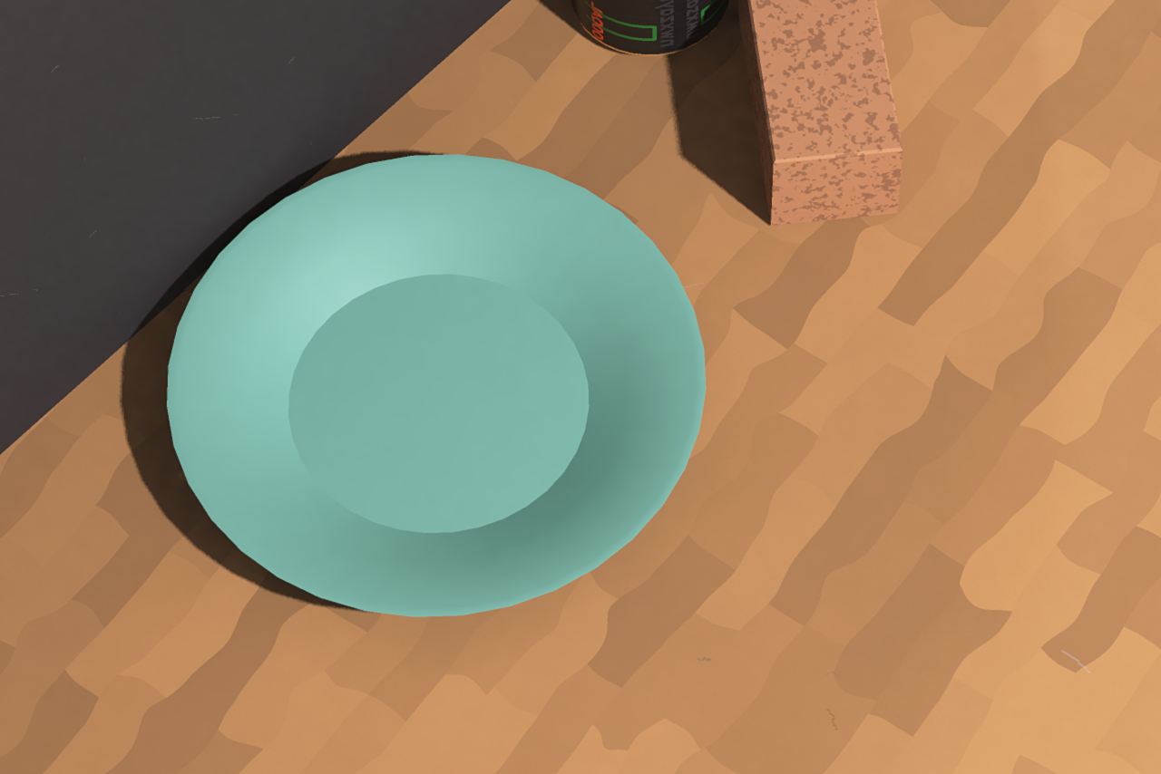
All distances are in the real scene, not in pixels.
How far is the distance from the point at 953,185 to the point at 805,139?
0.062 metres

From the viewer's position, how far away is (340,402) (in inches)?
47.66

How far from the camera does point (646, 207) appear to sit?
1250mm

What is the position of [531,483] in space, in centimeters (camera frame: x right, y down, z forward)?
(-1.5, 3.0, 119.4)

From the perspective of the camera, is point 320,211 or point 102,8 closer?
point 102,8

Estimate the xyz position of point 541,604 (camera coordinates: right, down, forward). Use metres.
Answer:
(-0.012, 0.066, 1.177)

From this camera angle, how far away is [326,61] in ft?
3.999

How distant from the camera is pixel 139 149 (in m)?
1.162

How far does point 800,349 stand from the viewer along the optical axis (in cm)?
122.2

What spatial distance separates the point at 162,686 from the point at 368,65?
0.215 metres

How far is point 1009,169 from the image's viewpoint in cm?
125.5

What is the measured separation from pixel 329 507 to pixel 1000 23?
283mm

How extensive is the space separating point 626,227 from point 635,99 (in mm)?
65

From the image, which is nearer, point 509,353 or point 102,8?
point 102,8

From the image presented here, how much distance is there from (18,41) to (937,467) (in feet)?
1.038

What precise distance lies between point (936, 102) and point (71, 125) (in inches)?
11.86

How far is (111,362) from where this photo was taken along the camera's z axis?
1.224 metres

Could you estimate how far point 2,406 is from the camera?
1191mm

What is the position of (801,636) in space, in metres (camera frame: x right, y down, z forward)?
(0.066, 0.075, 1.170)

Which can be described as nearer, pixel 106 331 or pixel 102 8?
pixel 102 8

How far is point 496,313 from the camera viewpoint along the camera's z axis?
48.27 inches
